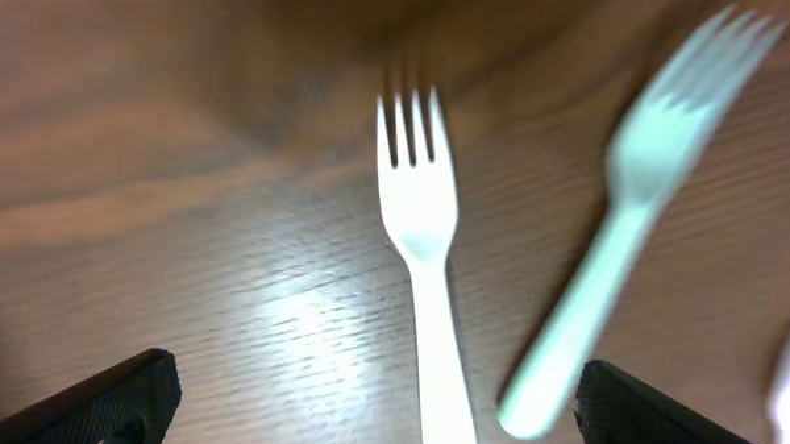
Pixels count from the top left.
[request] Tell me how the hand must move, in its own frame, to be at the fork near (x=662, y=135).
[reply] right: 91mm, up: 43mm, forward: 64mm
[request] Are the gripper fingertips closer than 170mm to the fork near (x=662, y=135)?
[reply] yes
